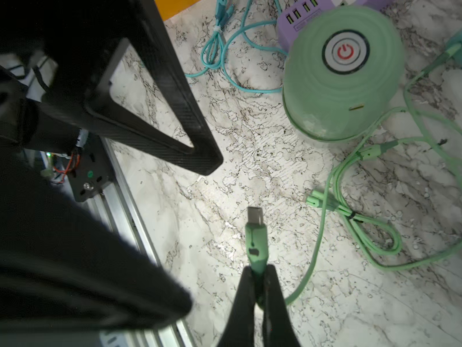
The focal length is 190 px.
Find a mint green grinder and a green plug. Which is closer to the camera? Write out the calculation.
Mint green grinder: at (345, 59), depth ≈ 12.9 cm
Green plug: at (255, 228), depth ≈ 8.1 cm
Compare the depths: 8.1 < 12.9
Answer: green plug
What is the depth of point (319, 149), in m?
0.236
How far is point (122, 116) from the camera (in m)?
0.092
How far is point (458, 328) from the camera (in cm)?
19.0
